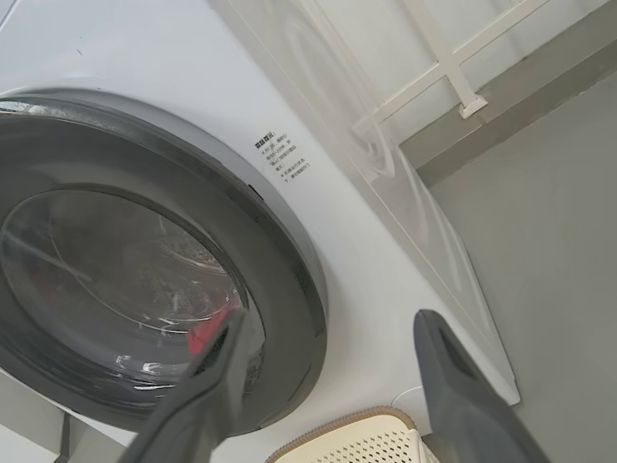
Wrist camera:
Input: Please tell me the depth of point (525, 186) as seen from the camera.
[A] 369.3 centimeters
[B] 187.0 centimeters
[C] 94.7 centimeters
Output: C
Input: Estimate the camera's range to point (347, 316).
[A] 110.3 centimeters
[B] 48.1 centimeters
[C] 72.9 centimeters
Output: B
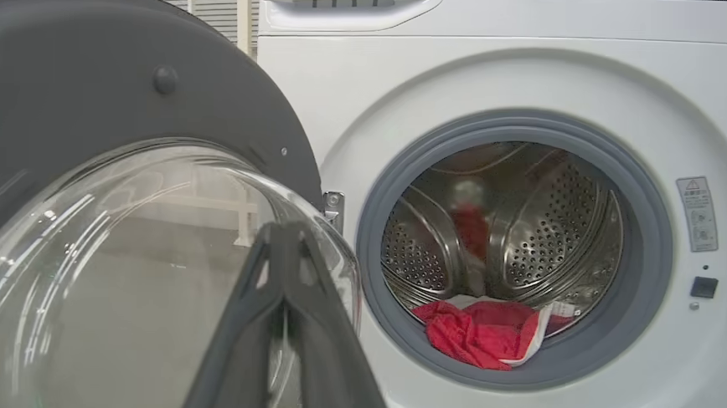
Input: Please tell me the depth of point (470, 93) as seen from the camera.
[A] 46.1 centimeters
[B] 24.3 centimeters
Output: A
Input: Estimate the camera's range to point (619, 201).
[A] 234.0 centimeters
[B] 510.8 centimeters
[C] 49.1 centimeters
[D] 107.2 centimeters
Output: C
